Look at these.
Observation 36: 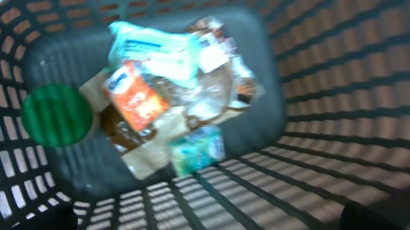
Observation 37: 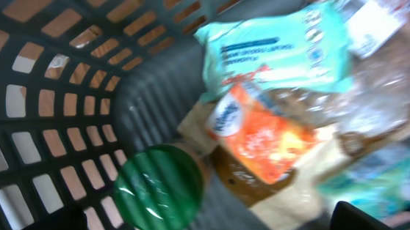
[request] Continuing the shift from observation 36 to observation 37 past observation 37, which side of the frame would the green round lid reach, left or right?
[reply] right
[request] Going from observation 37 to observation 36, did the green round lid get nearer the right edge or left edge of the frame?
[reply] left edge
